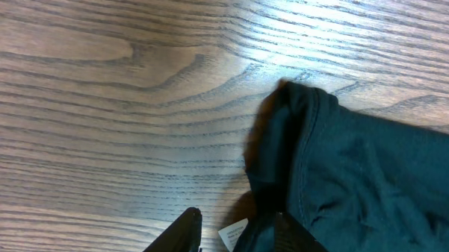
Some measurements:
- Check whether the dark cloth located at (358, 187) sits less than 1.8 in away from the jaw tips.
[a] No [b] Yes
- a
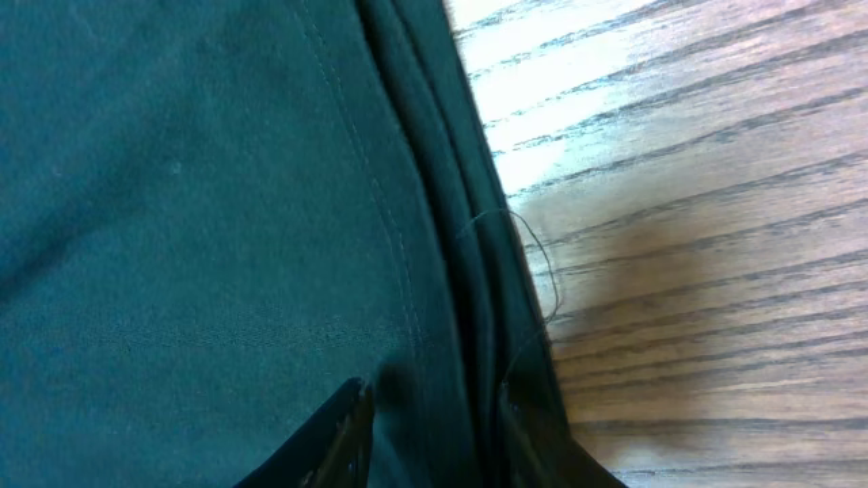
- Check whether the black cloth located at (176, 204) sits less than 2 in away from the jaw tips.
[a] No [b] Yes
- a
